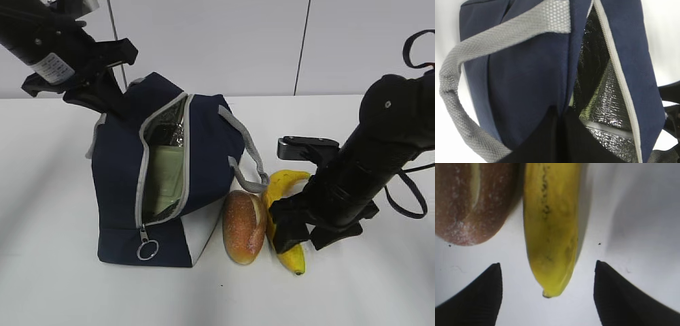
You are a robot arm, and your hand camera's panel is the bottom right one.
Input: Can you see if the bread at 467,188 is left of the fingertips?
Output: yes
